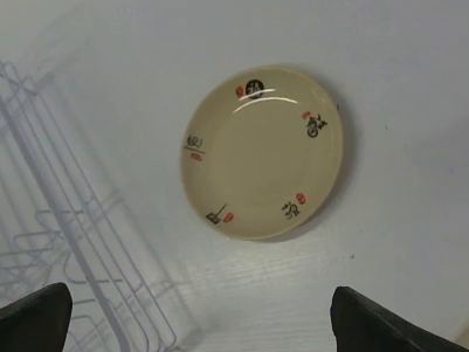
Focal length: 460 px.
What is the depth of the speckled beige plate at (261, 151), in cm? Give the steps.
Real size ≈ 15.2 cm
Edge pixels: (261, 67), (261, 237)
Apparent size = 237 − 67 = 170 px
Distance from the camera = focal length × real size ÷ apparent size = 460 × 15.2 ÷ 170 = 41.1 cm
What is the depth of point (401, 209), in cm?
35.1
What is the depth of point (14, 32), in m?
0.582
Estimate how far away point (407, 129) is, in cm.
35.3
